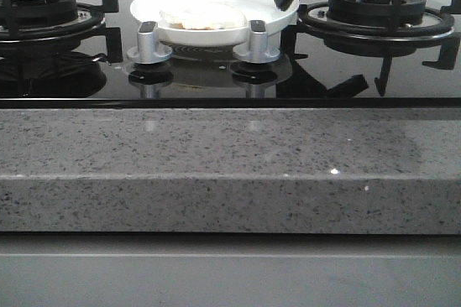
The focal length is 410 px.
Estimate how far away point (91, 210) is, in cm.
24.1
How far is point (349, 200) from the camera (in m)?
0.237
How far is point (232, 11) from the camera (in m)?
0.537
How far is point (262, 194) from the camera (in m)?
0.236
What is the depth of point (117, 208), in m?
0.240
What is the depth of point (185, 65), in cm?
40.4
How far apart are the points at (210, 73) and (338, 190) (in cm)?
19.4
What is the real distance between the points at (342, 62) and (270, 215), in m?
0.660
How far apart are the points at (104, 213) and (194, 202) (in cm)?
5.4
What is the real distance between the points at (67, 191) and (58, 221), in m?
0.023
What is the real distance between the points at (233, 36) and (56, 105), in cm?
17.0
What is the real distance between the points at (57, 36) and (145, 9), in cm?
10.6
